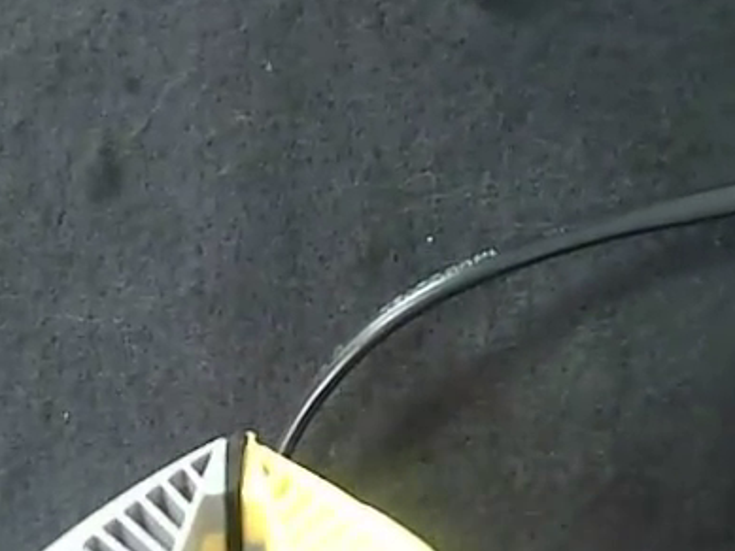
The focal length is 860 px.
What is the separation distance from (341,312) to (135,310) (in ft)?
0.135

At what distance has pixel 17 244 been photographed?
0.172m

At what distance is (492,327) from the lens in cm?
14.7

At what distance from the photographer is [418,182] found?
15.6 centimetres

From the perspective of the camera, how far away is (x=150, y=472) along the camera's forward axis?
0.154 metres

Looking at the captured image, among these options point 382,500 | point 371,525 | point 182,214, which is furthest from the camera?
point 182,214

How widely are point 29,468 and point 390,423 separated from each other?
0.072 m

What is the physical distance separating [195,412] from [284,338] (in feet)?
0.071

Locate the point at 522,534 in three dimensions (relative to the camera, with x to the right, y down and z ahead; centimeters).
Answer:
(2.5, 4.1, 13.8)

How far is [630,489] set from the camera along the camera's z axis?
5.38 inches

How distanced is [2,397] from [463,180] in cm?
9.9

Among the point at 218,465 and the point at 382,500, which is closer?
the point at 218,465

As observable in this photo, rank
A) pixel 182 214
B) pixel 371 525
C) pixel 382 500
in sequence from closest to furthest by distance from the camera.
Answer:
pixel 371 525, pixel 382 500, pixel 182 214

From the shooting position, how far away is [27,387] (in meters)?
0.164

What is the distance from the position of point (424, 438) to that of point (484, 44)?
2.80 inches

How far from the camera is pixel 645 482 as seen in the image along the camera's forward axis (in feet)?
0.448

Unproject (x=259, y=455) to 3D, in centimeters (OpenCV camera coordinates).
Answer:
(-1.6, 2.6, 12.3)

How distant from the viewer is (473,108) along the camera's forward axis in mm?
158

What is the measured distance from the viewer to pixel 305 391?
15.1 cm

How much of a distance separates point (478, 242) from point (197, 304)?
5.3cm

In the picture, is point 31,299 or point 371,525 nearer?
point 371,525

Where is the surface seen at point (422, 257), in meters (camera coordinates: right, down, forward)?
(0.009, -0.003, 0.153)

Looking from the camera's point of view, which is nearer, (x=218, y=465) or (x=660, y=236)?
(x=218, y=465)
